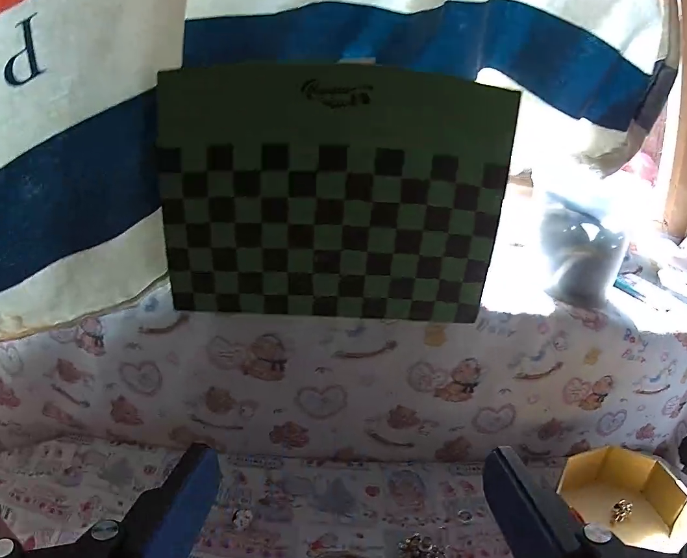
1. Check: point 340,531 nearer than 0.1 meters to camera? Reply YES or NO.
NO
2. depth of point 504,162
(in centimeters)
approx. 18.0 centimeters
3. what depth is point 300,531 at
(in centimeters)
approx. 22.4 centimeters
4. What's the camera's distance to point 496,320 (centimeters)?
approx. 24.1 centimeters
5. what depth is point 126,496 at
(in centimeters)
approx. 22.8 centimeters
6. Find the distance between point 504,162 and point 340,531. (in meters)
approx. 0.244 meters
